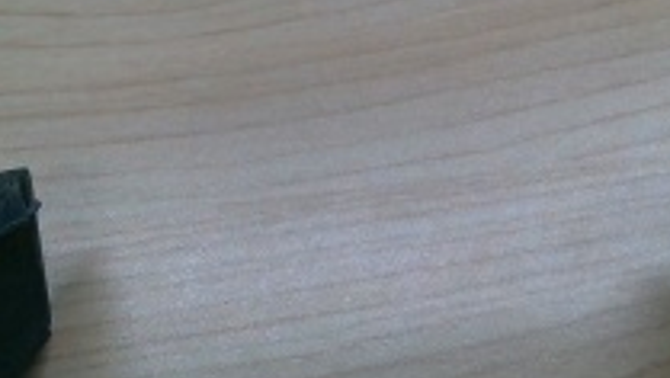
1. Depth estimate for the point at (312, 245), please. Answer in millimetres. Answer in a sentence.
I'd say 102mm.
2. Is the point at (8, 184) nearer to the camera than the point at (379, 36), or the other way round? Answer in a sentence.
The point at (8, 184) is closest.
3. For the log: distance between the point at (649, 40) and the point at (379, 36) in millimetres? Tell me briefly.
Roughly 46mm in a straight line.
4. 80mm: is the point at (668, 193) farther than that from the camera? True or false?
true
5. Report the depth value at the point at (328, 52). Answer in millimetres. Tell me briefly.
Roughly 116mm.
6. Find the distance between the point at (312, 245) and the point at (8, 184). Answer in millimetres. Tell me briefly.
Close to 43mm.
